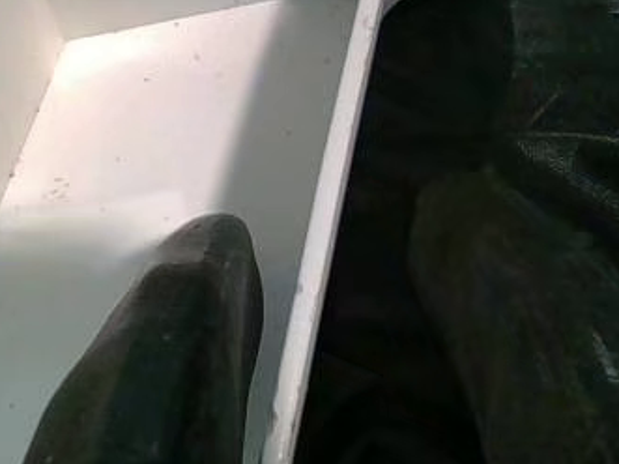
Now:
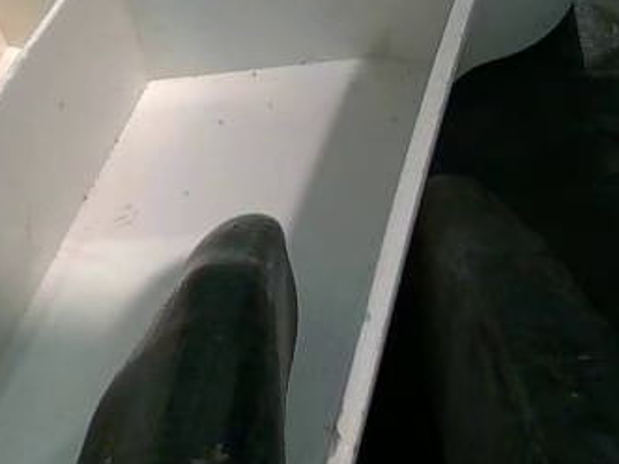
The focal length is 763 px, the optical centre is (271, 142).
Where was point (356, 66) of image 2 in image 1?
[281, 7]
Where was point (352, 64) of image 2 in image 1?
[277, 5]
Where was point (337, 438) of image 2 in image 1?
[273, 418]
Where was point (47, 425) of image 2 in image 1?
out of view
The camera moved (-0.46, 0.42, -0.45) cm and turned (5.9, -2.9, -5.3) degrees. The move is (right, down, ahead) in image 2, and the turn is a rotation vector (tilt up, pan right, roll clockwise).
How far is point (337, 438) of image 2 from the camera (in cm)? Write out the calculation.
Same point in image 1: (273, 418)
Lens distortion: small
With the camera's turn undone = (273, 418) rotated by (-5.9, 2.9, 5.3) degrees = (282, 511)
Disparity in y = 511 - 438 = 73 px
Pixels from centre = 511 - 142 = 369 px
Depth = (focal length × move down - pixels from centre × move ahead) / disparity = (763 × 0.42 - 369 × (-0.45)) / 73 = (320.46 - (-166.05)) / 73 = 486.51 / 73 = 6.7 cm
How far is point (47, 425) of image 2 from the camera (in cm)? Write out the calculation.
Same point in image 1: out of view, so can't triangulate
Depth ≈ 10.8 cm
